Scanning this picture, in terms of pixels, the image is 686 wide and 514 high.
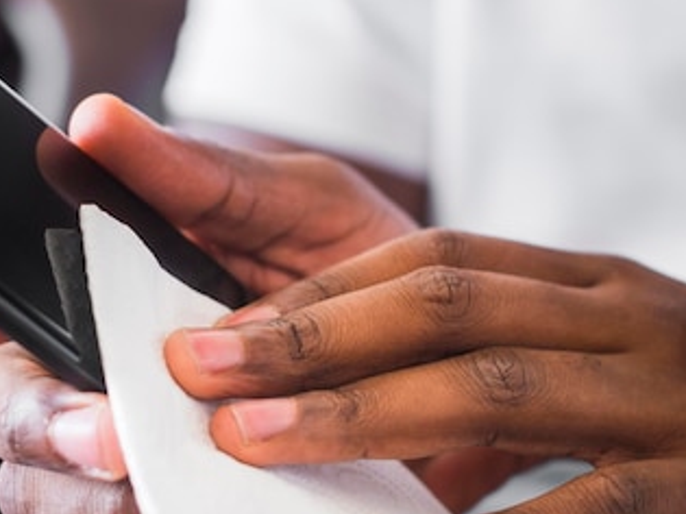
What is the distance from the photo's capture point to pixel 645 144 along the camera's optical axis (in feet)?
2.12

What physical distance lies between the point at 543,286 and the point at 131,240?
116 millimetres

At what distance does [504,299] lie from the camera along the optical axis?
14.2 inches

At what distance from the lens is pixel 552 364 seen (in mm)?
355

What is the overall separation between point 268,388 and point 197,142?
127 mm

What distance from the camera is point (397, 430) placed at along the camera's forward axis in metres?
0.33

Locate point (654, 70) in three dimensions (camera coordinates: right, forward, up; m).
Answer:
(0.15, 0.65, 0.09)

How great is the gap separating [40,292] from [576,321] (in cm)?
15

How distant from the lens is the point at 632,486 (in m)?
0.36

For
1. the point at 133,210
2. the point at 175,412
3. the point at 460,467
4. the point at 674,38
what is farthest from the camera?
the point at 674,38

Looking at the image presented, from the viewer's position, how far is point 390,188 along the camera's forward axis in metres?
0.69

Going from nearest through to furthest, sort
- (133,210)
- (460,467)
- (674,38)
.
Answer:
1. (133,210)
2. (460,467)
3. (674,38)

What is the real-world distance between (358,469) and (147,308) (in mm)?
74

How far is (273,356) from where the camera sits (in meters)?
0.33

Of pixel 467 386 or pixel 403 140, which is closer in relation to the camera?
pixel 467 386

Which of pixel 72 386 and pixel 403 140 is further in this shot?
pixel 403 140

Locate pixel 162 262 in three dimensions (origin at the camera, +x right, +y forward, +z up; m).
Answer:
(-0.05, 0.39, 0.00)

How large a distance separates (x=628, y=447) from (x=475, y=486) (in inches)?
5.1

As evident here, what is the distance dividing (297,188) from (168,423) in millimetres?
176

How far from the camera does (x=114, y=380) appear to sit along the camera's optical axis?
1.02 feet

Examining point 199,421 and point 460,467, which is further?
point 460,467

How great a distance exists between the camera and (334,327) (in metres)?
0.34

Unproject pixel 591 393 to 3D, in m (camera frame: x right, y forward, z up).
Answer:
(0.07, 0.36, -0.04)
